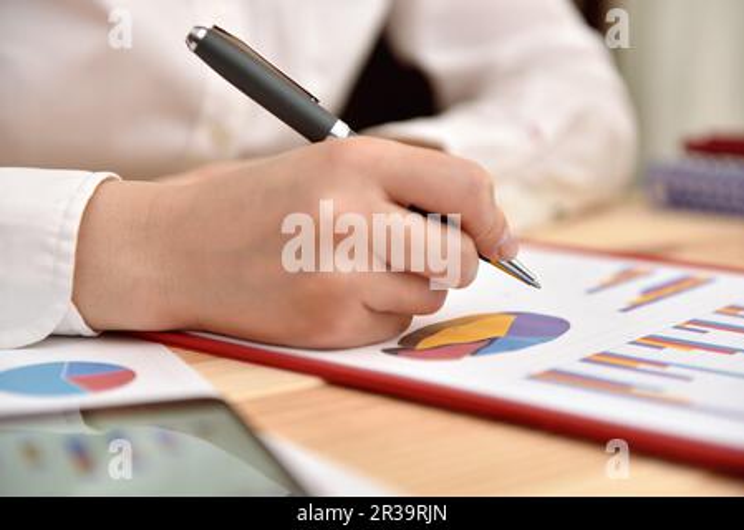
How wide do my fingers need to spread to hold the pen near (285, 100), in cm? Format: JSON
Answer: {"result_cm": 1.0}
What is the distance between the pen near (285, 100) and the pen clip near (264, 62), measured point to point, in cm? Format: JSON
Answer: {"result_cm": 1.3}
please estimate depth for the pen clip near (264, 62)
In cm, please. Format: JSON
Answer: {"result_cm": 43.2}
